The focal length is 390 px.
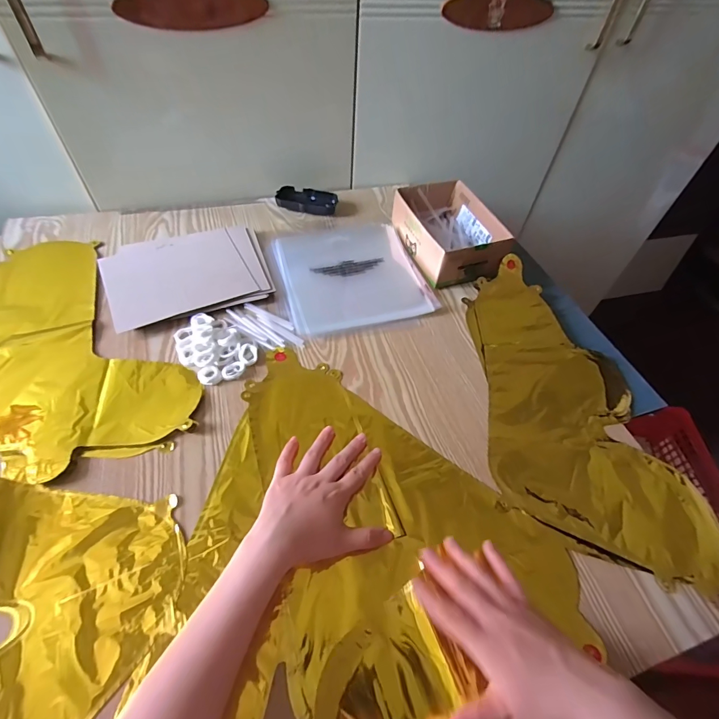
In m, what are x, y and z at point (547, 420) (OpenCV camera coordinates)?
(0.228, 0.074, 0.474)

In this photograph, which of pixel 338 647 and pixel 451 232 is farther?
pixel 451 232

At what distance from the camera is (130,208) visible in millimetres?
692

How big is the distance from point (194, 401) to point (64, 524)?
6.54 inches

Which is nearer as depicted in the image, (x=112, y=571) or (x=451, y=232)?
(x=112, y=571)

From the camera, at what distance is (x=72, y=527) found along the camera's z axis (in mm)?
372

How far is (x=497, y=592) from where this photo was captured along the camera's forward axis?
33.3cm

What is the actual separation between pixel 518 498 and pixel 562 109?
31.94 inches

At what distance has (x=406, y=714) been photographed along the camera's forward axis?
1.013 feet

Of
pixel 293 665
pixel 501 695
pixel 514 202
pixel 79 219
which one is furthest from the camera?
pixel 514 202

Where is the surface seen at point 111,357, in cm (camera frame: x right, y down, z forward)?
(-32.0, -0.3, 50.5)

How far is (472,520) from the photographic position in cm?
40.1

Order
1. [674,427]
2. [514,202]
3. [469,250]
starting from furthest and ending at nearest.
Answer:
[514,202]
[674,427]
[469,250]

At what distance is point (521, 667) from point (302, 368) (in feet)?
1.20

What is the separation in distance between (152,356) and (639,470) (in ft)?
1.98

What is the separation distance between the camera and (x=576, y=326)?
635 mm

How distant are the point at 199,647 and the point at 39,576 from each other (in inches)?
7.36

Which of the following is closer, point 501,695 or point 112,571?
point 501,695

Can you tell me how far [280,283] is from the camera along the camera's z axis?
23.54 inches

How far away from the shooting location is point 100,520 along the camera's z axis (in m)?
0.38

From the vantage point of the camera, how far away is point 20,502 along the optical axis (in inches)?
14.96

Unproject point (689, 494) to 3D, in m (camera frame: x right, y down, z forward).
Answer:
(0.366, 0.150, 0.434)

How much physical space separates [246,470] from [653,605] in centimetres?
41.5
